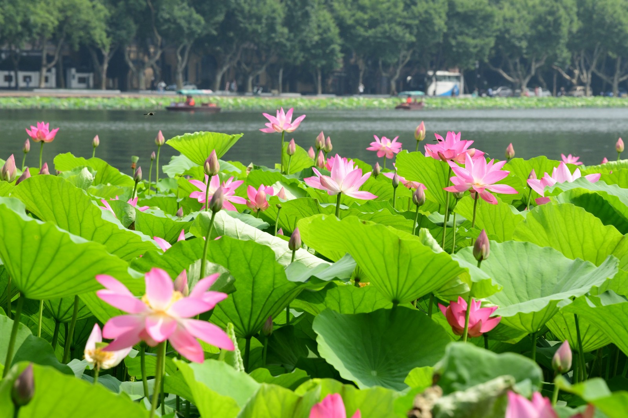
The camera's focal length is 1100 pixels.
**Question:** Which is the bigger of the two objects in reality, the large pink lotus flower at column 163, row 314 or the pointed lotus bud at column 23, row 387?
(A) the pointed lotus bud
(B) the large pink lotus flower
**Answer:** B

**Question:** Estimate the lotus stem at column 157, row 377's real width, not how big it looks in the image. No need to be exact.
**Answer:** 1 centimeter.

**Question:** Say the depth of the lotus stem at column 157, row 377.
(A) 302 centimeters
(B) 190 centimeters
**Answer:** B

